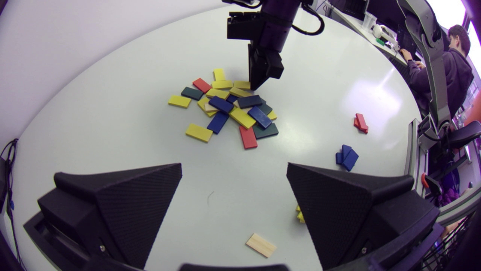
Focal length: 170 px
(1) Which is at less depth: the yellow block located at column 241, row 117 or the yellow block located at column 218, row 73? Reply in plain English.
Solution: Looking at the yellow block located at column 241, row 117 and the yellow block located at column 218, row 73, what sits nearer the lens is the yellow block located at column 241, row 117.
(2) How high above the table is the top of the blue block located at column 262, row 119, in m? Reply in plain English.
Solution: The top of the blue block located at column 262, row 119 is 0.016 m above the table.
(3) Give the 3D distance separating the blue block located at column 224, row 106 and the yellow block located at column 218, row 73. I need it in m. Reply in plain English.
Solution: In the real scene, the blue block located at column 224, row 106 and the yellow block located at column 218, row 73 are separated by 0.104 m, point to point.
